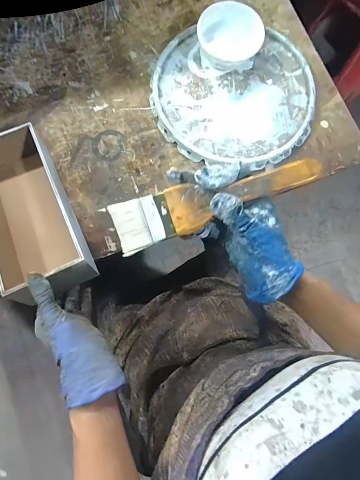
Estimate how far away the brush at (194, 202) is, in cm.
28.0
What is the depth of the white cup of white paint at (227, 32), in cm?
49.5
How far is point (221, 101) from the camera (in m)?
0.488
